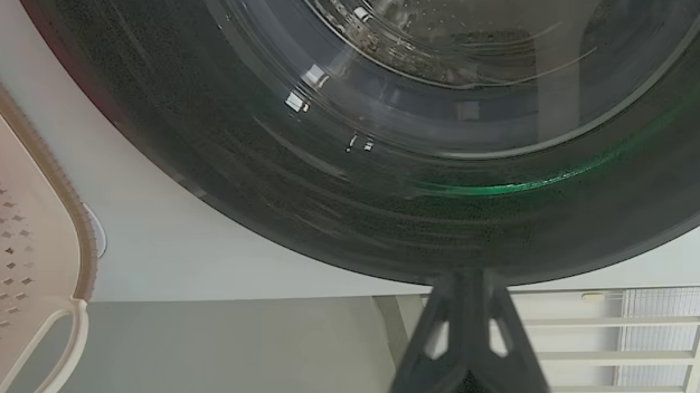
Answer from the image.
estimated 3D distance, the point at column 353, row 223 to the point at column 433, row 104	4.1 inches.
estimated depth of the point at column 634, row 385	62.2 inches.
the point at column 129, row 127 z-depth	15.3 inches.
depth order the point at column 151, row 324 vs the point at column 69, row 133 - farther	The point at column 151, row 324.
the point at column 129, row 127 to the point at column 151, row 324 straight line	19.2 inches.
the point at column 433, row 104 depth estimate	15.6 inches.
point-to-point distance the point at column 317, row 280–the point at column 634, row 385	61.3 inches.
